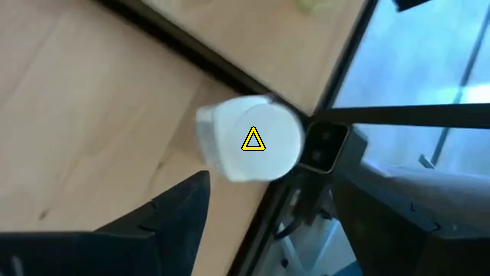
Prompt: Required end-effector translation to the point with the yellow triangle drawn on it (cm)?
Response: 0.7 cm to the left, 1.1 cm up, 2.8 cm forward

